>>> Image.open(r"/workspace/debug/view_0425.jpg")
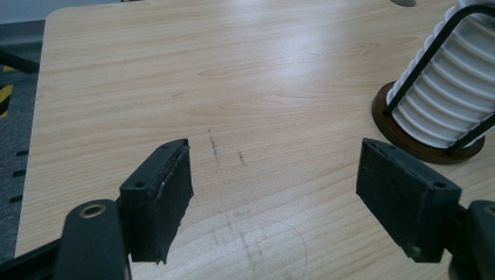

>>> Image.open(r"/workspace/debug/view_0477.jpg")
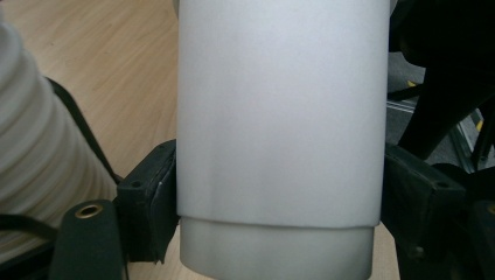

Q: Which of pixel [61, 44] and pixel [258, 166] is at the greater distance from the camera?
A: pixel [61, 44]
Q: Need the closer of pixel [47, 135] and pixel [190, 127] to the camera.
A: pixel [190, 127]
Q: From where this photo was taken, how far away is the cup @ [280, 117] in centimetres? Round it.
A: 6
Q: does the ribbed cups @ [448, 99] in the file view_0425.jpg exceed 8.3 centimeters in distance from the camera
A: yes
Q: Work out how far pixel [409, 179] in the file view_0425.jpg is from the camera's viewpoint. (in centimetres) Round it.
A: 7
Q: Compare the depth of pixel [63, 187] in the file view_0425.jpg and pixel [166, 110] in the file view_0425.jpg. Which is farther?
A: pixel [166, 110] in the file view_0425.jpg
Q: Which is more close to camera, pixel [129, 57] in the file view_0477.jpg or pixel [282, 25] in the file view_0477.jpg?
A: pixel [282, 25] in the file view_0477.jpg
